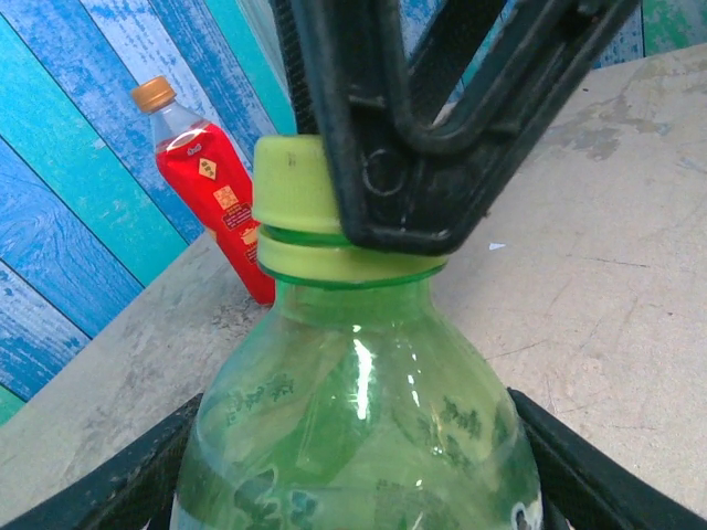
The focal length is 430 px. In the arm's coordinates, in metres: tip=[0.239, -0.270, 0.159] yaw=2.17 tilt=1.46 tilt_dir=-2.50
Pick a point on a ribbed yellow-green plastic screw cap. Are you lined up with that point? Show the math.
Ribbed yellow-green plastic screw cap: at (293, 187)
Going straight down, the gripper lands at: (358, 415)
Gap right in the image: about 0.015 m, ignoring height (the point only appears left of the landing spot because of the viewpoint)
Gap up in the image: about -0.006 m, ignoring height (the point only appears above the landing spot because of the viewpoint)
Image right, in the arm's axes = (cos(yaw), sin(yaw)) = (cos(2.17), sin(2.17)) = (-0.564, 0.826)
Image up, in the arm's axes = (-sin(yaw), cos(yaw)) = (-0.826, -0.564)
Move = gap right * image right + gap up * image up = 0.015 * (-0.564, 0.826) + (-0.006) * (-0.826, -0.564) = (-0.004, 0.016) m
Target = tip + move = (0.239, -0.270) + (-0.004, 0.016) = (0.235, -0.254) m
Distance to move = sqrt((-0.004)^2 + 0.016^2) = 0.016 m
Lined up (within 0.02 m)? 0.016 < 0.02, so yes
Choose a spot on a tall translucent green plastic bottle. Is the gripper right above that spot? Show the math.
Tall translucent green plastic bottle: at (354, 420)
Going straight down, the gripper lands at: (358, 415)
Gap right in the image: about 0.011 m
Gap up in the image: about -0.022 m
Image right, in the arm's axes = (cos(yaw), sin(yaw)) = (cos(2.17), sin(2.17)) = (-0.564, 0.826)
Image up, in the arm's axes = (-sin(yaw), cos(yaw)) = (-0.826, -0.564)
Move = gap right * image right + gap up * image up = 0.011 * (-0.564, 0.826) + (-0.022) * (-0.826, -0.564) = (0.012, 0.021) m
Target = tip + move = (0.239, -0.270) + (0.012, 0.021) = (0.251, -0.249) m
Distance to move = sqrt(0.012^2 + 0.021^2) = 0.024 m
Lined up (within 0.02 m)? 0.024 >= 0.02, so no
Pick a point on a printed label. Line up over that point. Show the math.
Printed label: at (215, 204)
Going straight down, the gripper lands at: (358, 415)
Gap right in the image: about -0.142 m
Gap up in the image: about 0.273 m
Image right, in the arm's axes = (cos(yaw), sin(yaw)) = (cos(2.17), sin(2.17)) = (-0.564, 0.826)
Image up, in the arm's axes = (-sin(yaw), cos(yaw)) = (-0.826, -0.564)
Move = gap right * image right + gap up * image up = -0.142 * (-0.564, 0.826) + 0.273 * (-0.826, -0.564) = (-0.145, -0.271) m
Target = tip + move = (0.239, -0.270) + (-0.145, -0.271) = (0.094, -0.541) m
Distance to move = sqrt((-0.145)^2 + (-0.271)^2) = 0.307 m
Already lined up (within 0.02 m)? 0.307 >= 0.02, so no
